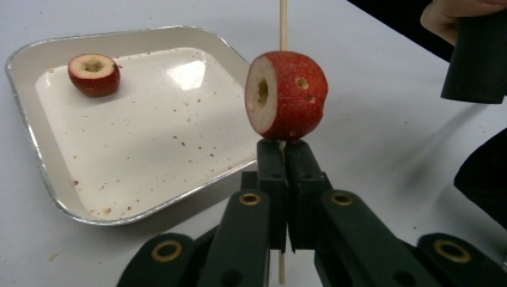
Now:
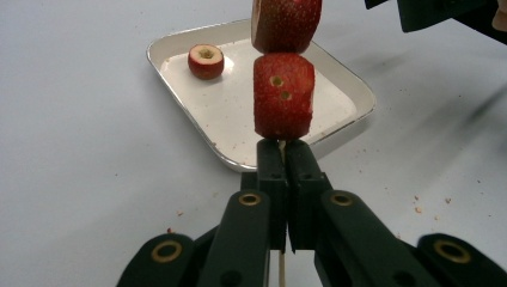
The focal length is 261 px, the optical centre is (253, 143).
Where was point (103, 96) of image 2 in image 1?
out of view
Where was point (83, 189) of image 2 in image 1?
out of view
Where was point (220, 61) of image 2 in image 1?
[109, 75]
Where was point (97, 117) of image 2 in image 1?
out of view
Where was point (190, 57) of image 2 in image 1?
[69, 69]
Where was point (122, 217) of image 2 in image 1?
out of view
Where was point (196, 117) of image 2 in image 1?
[63, 146]
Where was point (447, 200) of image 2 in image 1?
hidden
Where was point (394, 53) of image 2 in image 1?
[340, 72]
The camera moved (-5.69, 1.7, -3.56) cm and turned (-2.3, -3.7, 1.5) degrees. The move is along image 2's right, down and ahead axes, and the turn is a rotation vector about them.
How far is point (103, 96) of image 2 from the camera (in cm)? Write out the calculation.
Match in image 1: out of view, so can't triangulate
Depth by eye ~ 18.9 cm
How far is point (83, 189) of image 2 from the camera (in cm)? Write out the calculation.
Match in image 1: out of view, so can't triangulate
Depth by eye ~ 14.5 cm
